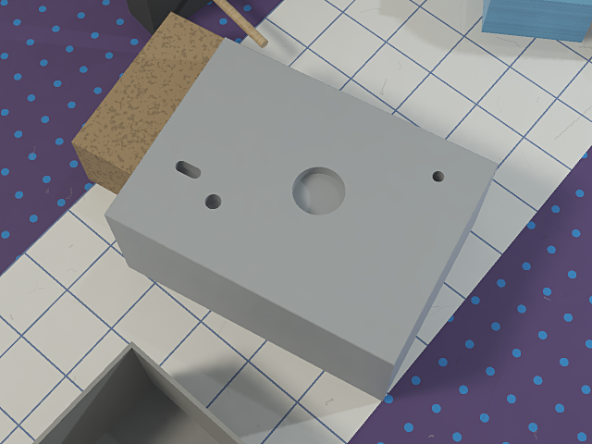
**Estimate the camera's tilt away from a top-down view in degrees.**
23

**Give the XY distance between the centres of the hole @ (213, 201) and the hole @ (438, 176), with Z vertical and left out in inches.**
4.7

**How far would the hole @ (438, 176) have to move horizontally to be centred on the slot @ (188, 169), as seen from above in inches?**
5.2

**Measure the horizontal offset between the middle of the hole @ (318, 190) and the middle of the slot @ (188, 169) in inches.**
2.7

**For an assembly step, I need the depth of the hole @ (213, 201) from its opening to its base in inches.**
0.3

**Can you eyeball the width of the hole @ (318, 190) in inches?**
1.1

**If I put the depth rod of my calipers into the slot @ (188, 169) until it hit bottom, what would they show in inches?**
0.4

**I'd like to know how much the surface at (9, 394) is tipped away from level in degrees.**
0

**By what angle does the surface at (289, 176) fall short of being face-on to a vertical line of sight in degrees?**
0

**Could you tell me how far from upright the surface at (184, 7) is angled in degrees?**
0

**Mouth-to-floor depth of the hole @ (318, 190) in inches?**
0.3

